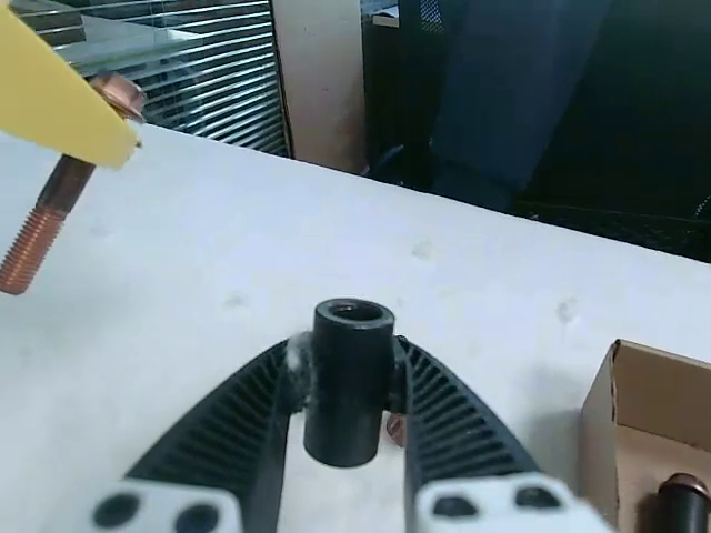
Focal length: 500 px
Measure the straight-line distance from the surface at x=666, y=476 to the surface at x=679, y=171. No need to be exact.
Straight line: 0.45 meters.
Measure the straight-line distance from the surface at x=321, y=412 to the surface at x=688, y=159. No need to be exact.
Straight line: 0.60 meters.
Measure the straight-line distance from the surface at x=156, y=488 to the surface at x=87, y=170. No need to be exact.
Straight line: 0.11 meters.
How much farther away does the surface at x=163, y=30 sit than the surface at x=666, y=476? No need to be exact.
Something like 0.84 meters.
Say whether the surface at x=156, y=488 is located less than 0.03 meters from the camera that shot this.
nope
